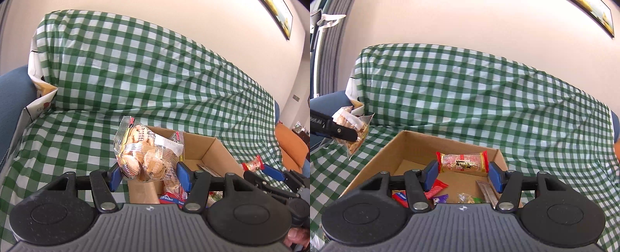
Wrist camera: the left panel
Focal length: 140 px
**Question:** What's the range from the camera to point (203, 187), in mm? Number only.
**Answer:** 77

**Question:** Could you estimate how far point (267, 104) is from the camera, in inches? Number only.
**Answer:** 36.8

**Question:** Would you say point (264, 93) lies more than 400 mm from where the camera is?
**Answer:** Yes.

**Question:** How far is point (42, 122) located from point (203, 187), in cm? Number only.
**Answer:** 51.1

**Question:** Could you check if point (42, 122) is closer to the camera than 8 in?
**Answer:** No.

